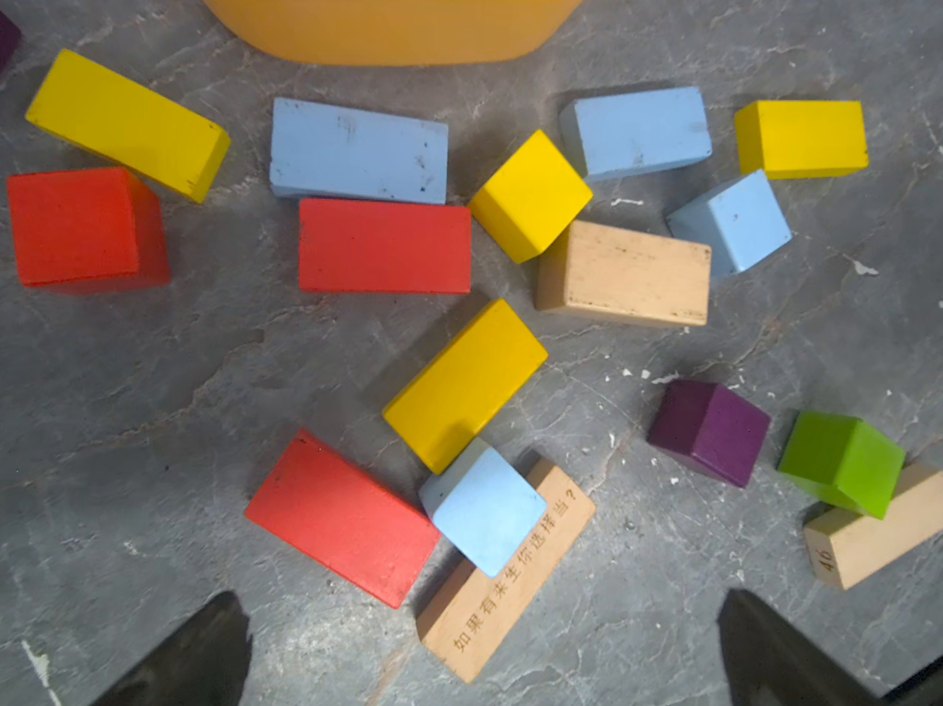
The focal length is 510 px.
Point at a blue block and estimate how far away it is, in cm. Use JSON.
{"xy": [734, 219], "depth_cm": 19.8}
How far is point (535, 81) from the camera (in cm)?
21.1
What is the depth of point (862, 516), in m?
0.227
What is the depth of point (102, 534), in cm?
16.3
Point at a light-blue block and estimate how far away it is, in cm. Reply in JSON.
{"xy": [352, 153], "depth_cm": 17.5}
